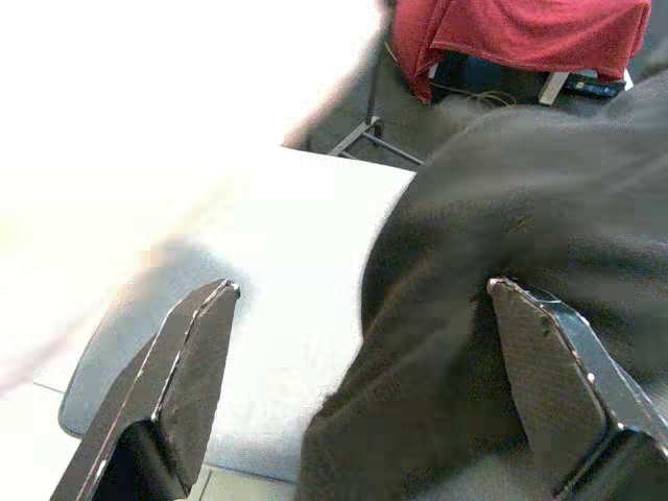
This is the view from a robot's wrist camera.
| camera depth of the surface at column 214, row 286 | 4.0 inches |
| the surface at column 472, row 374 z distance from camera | 4.2 inches |
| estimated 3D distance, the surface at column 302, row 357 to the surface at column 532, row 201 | 14.2 inches |
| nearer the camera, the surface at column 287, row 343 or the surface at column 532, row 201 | The surface at column 532, row 201 |
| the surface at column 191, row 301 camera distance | 3.6 inches |
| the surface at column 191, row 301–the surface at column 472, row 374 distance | 2.8 inches |
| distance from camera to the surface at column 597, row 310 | 4.0 inches |
